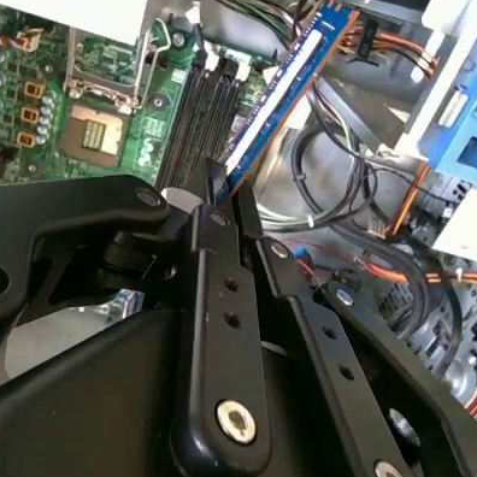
- Which way should the camera pan to bring the long blue-edged strip to the centre of the view, left or right? Answer in JSON.
- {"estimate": "right"}
- Is a left pan the correct fix for the long blue-edged strip being off-centre? Answer in JSON.
- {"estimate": "no"}
